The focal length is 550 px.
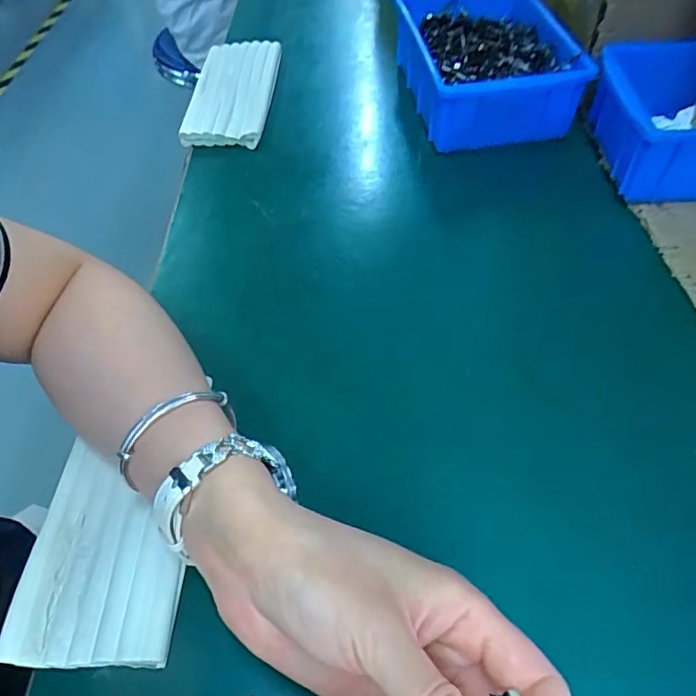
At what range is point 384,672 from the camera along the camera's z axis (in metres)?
0.17

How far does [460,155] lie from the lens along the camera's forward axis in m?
0.51

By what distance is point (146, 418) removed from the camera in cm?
26.0

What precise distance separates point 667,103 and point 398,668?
0.49 metres

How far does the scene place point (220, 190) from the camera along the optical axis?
1.608 feet

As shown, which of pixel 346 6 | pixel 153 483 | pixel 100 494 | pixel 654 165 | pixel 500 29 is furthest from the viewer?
pixel 346 6

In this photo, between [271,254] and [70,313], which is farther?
[271,254]

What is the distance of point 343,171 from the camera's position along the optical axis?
49.6cm

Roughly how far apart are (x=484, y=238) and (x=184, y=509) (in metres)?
0.33

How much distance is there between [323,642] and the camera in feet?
0.59

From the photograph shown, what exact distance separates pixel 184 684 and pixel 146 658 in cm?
2.4

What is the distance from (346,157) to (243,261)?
0.15 metres

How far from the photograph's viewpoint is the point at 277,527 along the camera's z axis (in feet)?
0.67

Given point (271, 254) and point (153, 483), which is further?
point (271, 254)

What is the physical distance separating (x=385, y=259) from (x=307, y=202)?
0.277 feet

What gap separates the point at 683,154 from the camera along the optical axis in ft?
1.34

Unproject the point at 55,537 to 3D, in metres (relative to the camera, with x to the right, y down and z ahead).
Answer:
(-0.156, 0.101, 0.283)

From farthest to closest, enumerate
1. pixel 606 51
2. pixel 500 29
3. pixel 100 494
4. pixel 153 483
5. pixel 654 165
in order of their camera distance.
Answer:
pixel 500 29 → pixel 606 51 → pixel 654 165 → pixel 100 494 → pixel 153 483

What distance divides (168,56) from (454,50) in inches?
45.39

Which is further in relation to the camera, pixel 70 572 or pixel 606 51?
pixel 606 51

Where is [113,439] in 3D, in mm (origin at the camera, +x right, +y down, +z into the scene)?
(-130, 51, 296)

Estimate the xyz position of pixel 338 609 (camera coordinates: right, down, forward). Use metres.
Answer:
(-0.004, 0.088, 0.182)

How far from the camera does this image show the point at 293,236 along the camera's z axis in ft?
1.50
